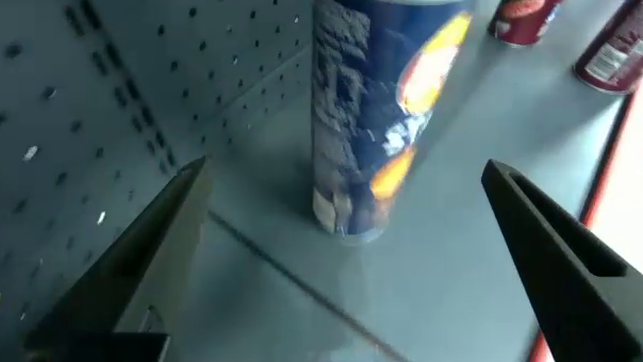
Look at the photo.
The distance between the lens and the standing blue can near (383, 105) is 16.2 centimeters.
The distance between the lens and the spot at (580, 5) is 49.5 centimeters.
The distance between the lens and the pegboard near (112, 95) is 21.6 centimeters.
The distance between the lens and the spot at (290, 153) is 33.7 centimeters.
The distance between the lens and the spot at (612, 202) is 31.2 centimeters.
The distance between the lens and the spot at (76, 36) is 18.5 centimeters.
